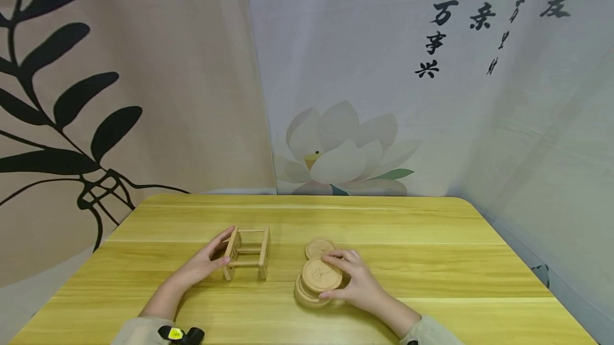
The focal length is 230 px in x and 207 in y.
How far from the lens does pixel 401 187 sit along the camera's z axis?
0.726 m

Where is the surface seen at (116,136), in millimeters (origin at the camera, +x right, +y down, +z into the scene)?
(-468, -97, 553)

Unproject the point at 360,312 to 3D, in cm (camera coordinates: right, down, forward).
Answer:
(8.8, 27.6, 41.0)

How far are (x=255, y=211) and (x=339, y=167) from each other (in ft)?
0.907

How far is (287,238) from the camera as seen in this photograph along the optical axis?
1.870ft

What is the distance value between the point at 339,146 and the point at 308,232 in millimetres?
266

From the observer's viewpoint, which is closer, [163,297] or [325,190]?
[163,297]

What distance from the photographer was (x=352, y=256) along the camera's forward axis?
44.4 centimetres

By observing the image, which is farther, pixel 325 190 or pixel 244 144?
pixel 325 190

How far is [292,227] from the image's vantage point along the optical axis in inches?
23.63

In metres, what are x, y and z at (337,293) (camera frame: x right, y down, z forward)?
(0.046, 0.232, 0.397)

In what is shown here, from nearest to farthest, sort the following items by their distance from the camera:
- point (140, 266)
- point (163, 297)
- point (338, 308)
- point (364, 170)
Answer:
point (163, 297)
point (338, 308)
point (140, 266)
point (364, 170)

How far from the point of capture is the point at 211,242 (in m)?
0.478

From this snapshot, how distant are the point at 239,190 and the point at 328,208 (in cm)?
27.6

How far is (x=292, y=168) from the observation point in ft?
2.178

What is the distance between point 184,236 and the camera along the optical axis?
1.865 ft

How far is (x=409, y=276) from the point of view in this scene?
490mm

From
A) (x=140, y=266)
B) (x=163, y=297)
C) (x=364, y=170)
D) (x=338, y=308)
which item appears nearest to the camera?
(x=163, y=297)

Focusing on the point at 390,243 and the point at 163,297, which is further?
the point at 390,243

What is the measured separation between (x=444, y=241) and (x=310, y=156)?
1.390ft

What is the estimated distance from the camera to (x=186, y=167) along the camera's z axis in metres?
0.619

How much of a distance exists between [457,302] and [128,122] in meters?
0.828

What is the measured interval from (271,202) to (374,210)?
0.304m
